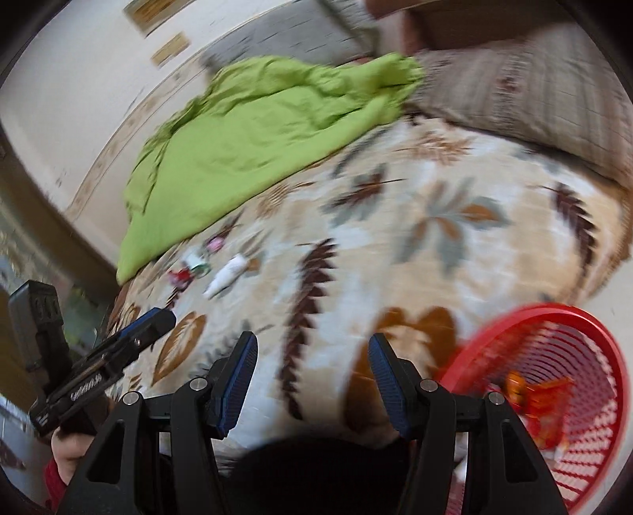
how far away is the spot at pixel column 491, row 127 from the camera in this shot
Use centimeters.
around 29.3 cm
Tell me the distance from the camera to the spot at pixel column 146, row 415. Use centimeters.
around 5.7 cm
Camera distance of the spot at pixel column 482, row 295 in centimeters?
around 18.6 cm
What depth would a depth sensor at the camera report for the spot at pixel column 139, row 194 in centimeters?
around 68.8 cm
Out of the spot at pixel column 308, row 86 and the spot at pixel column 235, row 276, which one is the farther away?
the spot at pixel column 308, row 86
